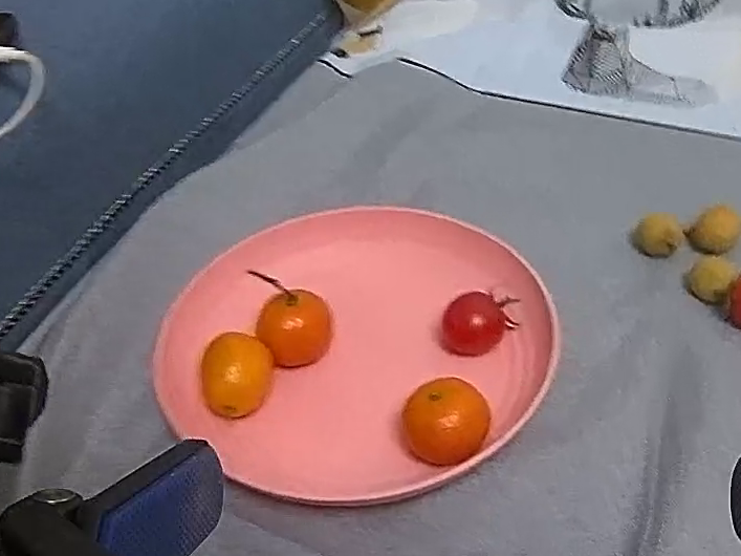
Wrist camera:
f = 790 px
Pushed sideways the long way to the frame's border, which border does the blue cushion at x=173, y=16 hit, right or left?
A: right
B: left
A
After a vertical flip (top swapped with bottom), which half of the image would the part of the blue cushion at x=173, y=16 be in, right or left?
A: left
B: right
A
